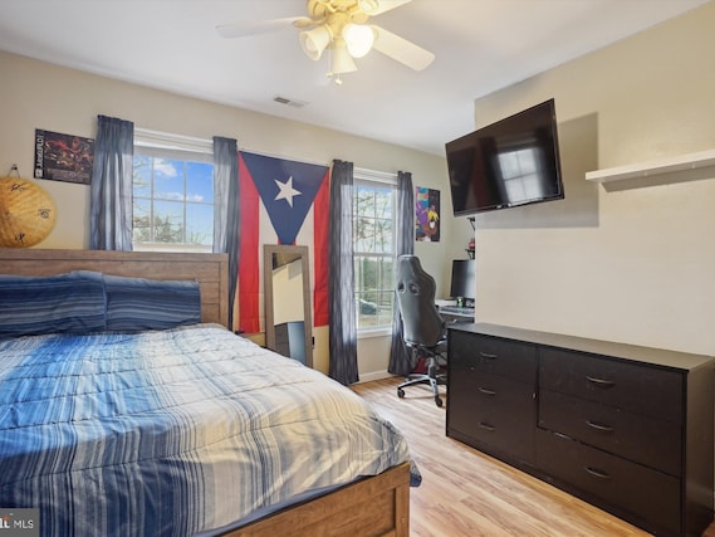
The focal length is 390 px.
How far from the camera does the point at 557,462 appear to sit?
7.04 ft

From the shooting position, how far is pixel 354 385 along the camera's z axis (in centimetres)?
393

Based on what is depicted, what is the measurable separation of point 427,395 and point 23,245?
3.28 metres

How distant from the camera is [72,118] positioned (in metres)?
2.65

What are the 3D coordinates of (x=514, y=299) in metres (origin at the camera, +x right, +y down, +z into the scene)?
(1.15, 0.23, 2.89)

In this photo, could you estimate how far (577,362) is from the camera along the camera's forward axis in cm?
208

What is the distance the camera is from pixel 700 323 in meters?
2.03

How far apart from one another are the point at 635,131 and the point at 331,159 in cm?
243

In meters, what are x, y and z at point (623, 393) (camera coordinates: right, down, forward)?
(1.27, 0.59, 1.90)

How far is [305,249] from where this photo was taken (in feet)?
11.9

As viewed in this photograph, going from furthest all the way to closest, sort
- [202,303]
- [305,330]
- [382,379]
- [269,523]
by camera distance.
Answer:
1. [382,379]
2. [305,330]
3. [202,303]
4. [269,523]

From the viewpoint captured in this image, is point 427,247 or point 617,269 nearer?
point 617,269

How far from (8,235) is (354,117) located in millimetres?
2673

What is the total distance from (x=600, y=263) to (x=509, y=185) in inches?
29.0

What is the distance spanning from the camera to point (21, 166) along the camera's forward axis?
2.49 m

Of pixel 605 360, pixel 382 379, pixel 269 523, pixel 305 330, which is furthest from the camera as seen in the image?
pixel 382 379

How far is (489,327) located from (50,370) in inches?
97.6

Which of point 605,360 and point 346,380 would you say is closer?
point 605,360

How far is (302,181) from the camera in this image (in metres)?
3.63

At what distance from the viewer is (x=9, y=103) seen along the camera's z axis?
246 centimetres

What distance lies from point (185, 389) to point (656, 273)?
242cm

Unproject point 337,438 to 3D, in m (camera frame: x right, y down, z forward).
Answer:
(-0.06, 0.53, 1.24)
